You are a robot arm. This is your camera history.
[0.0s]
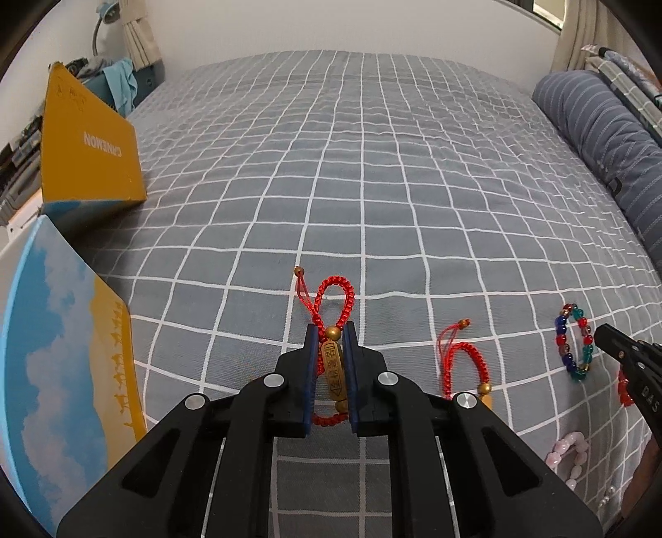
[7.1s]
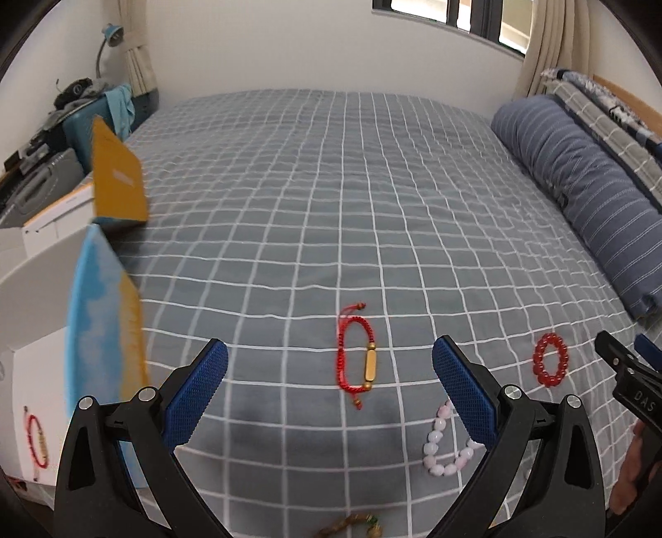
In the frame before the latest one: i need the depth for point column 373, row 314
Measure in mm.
About 167 mm
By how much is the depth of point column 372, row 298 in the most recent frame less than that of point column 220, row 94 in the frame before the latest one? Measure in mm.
268 mm
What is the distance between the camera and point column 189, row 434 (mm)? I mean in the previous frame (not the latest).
About 47 mm
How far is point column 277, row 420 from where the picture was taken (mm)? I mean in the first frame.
About 61 mm
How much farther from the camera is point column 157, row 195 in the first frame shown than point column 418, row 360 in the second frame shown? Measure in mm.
52 mm
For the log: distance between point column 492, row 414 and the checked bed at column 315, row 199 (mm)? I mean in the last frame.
About 389 mm
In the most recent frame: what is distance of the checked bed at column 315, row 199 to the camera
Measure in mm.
About 403 mm
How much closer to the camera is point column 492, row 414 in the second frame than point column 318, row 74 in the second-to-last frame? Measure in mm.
484 mm
